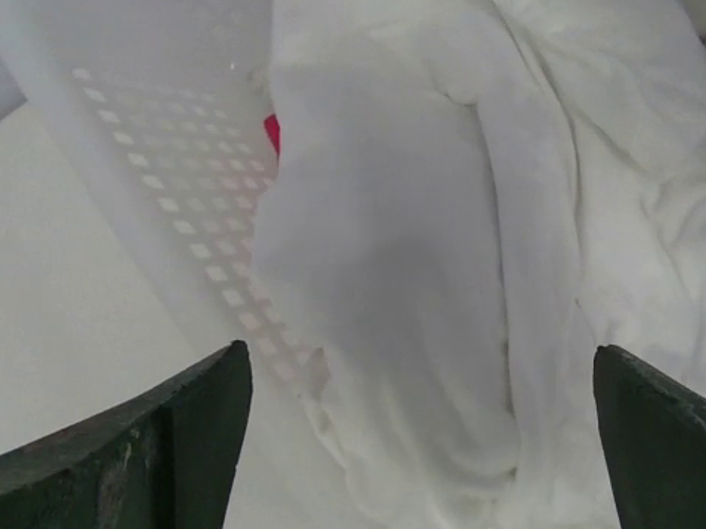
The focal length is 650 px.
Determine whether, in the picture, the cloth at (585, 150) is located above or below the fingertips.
The cloth at (585, 150) appears above the fingertips in the picture.
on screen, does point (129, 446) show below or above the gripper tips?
In the photo, point (129, 446) is below the gripper tips.
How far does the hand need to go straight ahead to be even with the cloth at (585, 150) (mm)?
98 millimeters forward.
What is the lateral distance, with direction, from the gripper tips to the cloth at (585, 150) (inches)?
My estimate is 2.2 inches right.
